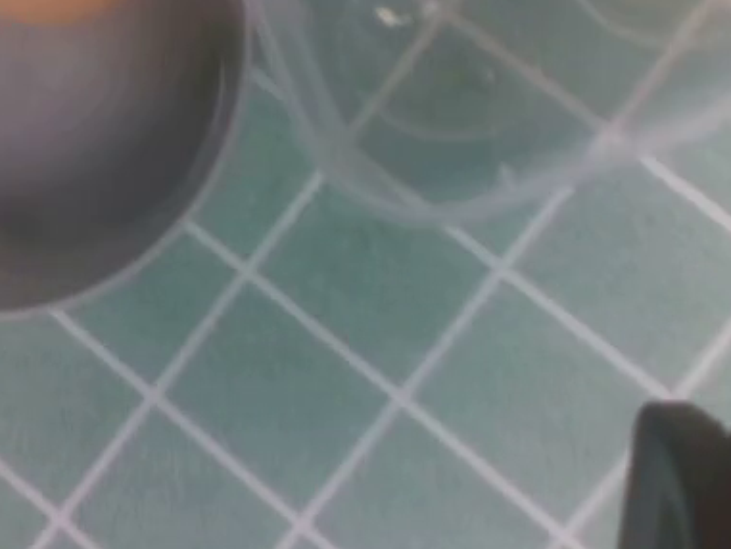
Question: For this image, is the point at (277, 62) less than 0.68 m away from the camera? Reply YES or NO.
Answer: YES

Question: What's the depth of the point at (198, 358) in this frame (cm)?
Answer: 28.5 cm

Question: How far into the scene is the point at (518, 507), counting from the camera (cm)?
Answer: 27.6 cm

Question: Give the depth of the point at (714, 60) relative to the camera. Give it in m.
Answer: 0.272 m

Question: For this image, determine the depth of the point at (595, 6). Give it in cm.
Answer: 27.4 cm

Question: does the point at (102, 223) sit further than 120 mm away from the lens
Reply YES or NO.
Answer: YES

